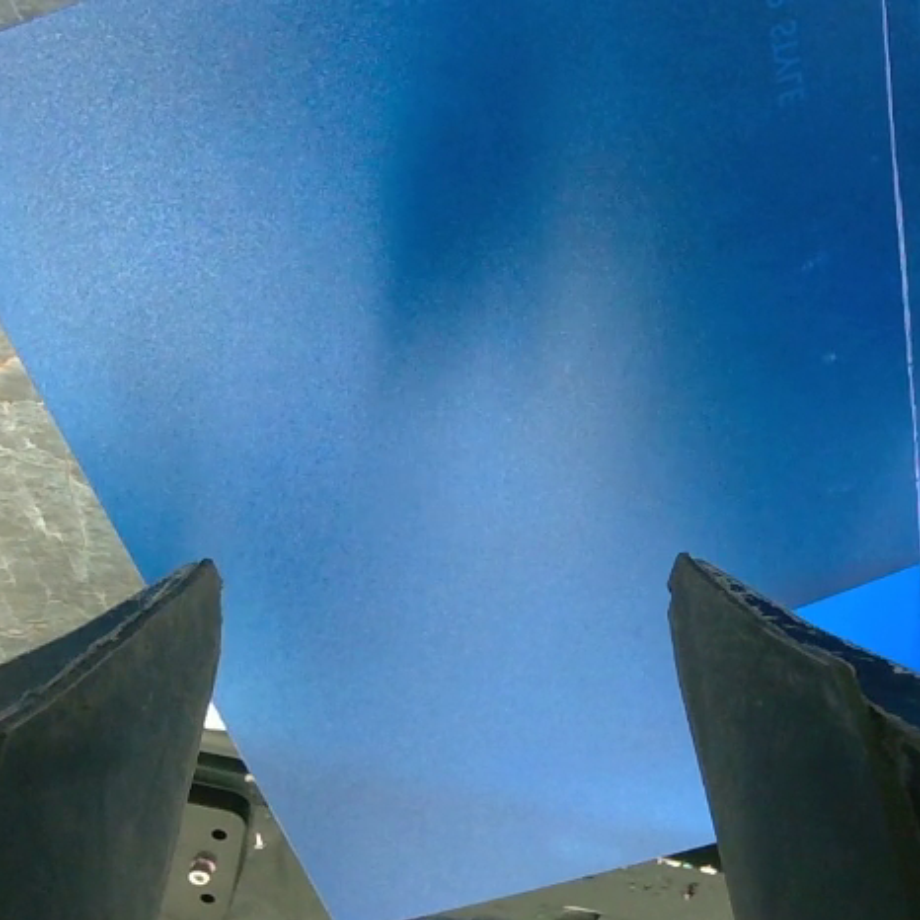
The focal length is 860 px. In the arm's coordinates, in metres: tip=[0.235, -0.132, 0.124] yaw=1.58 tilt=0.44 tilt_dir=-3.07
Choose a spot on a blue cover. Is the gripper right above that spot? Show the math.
Blue cover: at (474, 281)
Spot straight below the gripper: (459, 373)
Gap right in the picture ~ 0.005 m
Gap up in the picture ~ 0.028 m
Picture right, in the arm's axes = (cos(yaw), sin(yaw)) = (cos(1.58), sin(1.58)) = (-0.009, 1.000)
Picture up, in the arm's axes = (-sin(yaw), cos(yaw)) = (-1.000, -0.009)
Move = gap right * picture right + gap up * picture up = 0.005 * (-0.009, 1.000) + 0.028 * (-1.000, -0.009) = (-0.028, 0.005) m
Target = tip + move = (0.235, -0.132) + (-0.028, 0.005) = (0.207, -0.127) m
Distance to move = sqrt((-0.028)**2 + 0.005**2) = 0.028 m
Lined up (within 0.02 m)? 0.028 >= 0.02, so no
